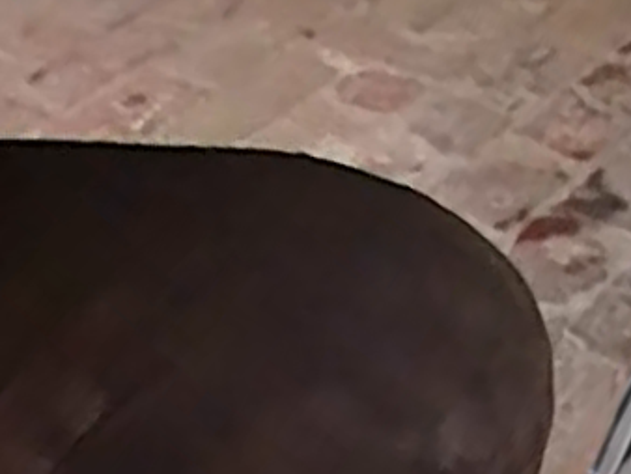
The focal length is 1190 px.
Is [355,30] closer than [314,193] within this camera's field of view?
No

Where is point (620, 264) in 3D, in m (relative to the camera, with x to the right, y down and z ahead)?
(0.299, 0.027, 1.148)

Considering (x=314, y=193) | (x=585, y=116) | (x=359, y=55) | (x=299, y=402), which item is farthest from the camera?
(x=359, y=55)

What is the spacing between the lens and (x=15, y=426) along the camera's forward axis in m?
0.335

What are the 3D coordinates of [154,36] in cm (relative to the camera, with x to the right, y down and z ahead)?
(-20.7, -25.9, 155.5)

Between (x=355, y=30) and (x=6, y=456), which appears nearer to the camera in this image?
(x=6, y=456)

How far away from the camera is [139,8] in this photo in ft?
5.266

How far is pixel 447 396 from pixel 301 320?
0.045 m

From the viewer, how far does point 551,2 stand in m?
1.608

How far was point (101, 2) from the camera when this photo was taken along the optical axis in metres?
1.617

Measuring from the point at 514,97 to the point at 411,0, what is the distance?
26.2 centimetres

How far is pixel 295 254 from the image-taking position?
1.071 ft

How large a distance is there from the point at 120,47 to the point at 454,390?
1276 mm

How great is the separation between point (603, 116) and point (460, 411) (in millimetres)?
1076

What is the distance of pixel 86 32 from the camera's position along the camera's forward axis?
61.42 inches

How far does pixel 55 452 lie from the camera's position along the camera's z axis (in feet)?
1.076

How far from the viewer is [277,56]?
5.087ft

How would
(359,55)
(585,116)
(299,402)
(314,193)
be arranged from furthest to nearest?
(359,55), (585,116), (314,193), (299,402)

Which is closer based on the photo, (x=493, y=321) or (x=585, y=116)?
(x=493, y=321)

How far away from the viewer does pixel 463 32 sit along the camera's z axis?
151.7cm

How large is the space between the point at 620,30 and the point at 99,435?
1350mm

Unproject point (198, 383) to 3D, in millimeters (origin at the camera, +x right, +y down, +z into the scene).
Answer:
(-31, 39, 317)

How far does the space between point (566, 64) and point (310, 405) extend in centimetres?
120.9
